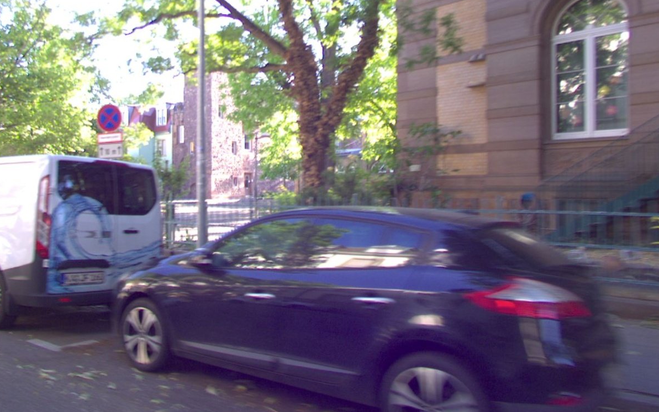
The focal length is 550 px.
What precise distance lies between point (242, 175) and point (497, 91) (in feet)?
139

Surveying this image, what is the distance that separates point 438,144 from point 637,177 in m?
4.44

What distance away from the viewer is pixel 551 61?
1285 cm

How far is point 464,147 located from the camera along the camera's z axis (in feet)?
46.2

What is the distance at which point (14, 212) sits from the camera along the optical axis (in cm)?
562

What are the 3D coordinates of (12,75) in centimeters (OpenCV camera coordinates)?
(-1048, -420, 1681)

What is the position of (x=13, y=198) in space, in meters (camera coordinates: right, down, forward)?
(-3.55, -0.08, 5.78)

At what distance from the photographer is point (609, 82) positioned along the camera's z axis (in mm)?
12650

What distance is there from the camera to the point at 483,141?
45.3 ft

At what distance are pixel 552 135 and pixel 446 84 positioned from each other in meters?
2.85

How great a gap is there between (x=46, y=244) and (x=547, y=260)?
187 inches

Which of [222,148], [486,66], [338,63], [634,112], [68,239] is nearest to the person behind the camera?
[68,239]

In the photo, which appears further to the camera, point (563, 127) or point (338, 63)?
point (563, 127)

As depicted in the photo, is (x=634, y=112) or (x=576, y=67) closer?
(x=634, y=112)

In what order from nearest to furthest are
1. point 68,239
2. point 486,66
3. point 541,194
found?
point 68,239, point 541,194, point 486,66

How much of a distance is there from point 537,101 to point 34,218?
10762 millimetres

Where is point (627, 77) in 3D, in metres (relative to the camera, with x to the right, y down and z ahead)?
(6.09, -2.61, 12.34)

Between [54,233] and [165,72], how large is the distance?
10.6 metres

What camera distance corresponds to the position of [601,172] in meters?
12.2

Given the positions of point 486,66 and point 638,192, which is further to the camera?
point 486,66

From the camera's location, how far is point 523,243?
136 inches

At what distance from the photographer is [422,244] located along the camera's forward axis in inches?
139

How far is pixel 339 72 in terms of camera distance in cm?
1105
